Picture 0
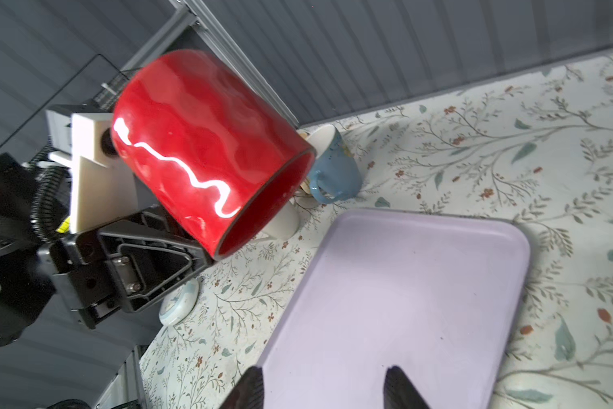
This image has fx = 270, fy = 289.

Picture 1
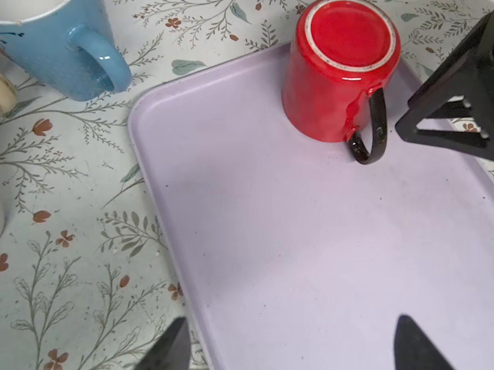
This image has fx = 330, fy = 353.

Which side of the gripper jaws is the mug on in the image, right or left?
Right
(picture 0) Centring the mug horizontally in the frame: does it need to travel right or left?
Right
